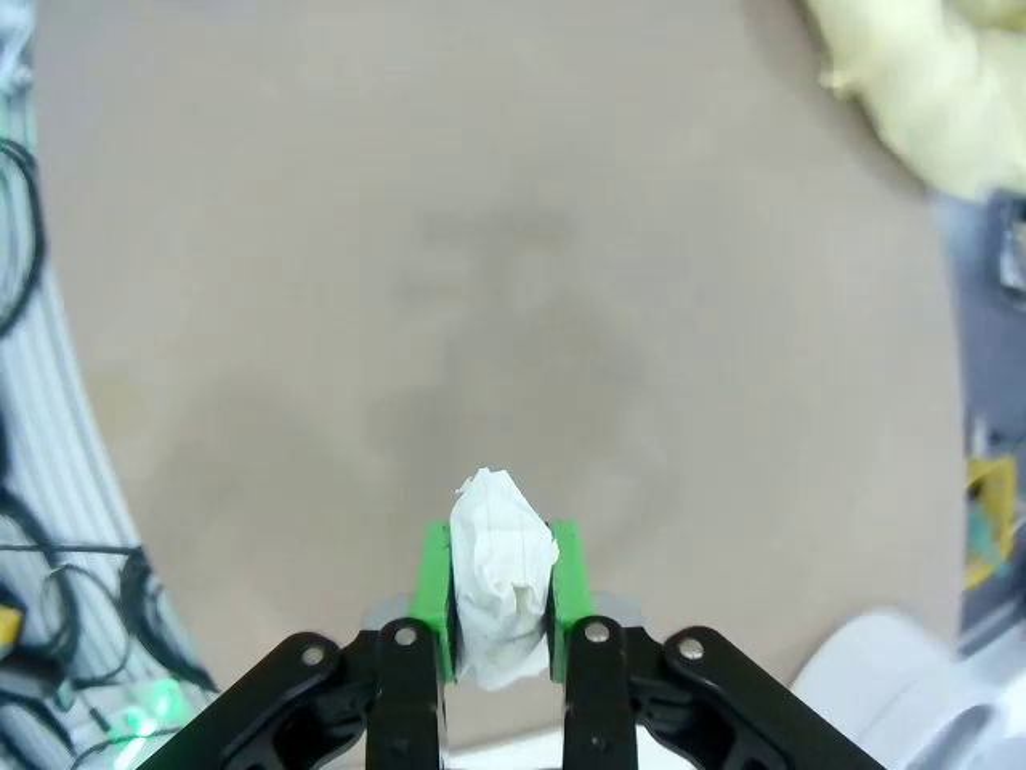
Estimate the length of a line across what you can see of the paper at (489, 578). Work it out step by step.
Physical size ≈ 2.1 cm
Edge pixels: (454, 580), (550, 576)
Apparent size = sqrt((550 - 454)^2 + (580 - 576)^2) = 96 px
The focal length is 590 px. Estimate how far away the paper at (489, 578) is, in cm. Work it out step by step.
Distance from the camera = focal length * physical size / apparent size = 590 * 2.1 / 96 = 12.9 cm
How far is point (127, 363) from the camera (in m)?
0.30
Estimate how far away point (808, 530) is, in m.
0.36
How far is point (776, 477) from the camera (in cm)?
35.0
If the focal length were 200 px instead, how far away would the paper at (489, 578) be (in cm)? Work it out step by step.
Distance from the camera = focal length * physical size / apparent size = 200 * 2.1 / 96 = 4.4 cm
